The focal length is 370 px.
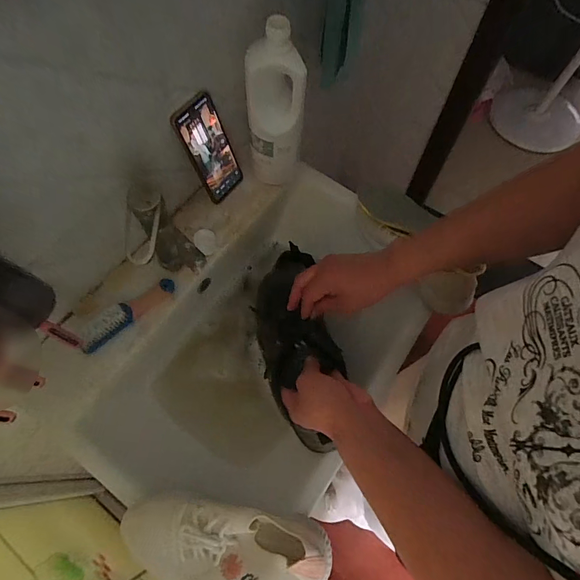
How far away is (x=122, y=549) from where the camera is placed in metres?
0.76

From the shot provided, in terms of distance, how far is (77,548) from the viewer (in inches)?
27.67

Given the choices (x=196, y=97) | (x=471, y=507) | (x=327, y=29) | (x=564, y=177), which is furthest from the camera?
(x=327, y=29)

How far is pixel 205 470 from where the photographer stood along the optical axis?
58.3 centimetres

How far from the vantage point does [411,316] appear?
2.015ft

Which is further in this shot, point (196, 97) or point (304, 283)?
point (196, 97)

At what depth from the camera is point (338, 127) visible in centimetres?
102.3

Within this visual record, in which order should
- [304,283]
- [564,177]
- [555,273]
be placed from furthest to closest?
[304,283] > [564,177] > [555,273]

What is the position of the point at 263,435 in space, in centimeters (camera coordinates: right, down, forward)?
(-4.3, 24.0, 60.9)

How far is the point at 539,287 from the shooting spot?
9.33 inches

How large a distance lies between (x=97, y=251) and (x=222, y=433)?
357mm

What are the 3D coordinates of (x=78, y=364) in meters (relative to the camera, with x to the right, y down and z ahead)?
(-0.309, 0.109, 0.536)

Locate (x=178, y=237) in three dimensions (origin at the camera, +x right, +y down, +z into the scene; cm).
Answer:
(-15.8, -7.4, 52.1)

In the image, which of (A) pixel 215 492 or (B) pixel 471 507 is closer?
(B) pixel 471 507

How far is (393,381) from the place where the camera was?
2.012 ft

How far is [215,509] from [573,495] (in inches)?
14.78

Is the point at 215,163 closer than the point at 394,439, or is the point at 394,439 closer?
the point at 394,439

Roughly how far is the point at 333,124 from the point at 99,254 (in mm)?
722

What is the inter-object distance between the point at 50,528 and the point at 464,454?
0.78 metres

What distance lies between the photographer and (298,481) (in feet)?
1.78

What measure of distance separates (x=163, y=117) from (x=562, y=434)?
1.873ft

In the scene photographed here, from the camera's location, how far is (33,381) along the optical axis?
45.5cm

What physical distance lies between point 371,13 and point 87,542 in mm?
1164
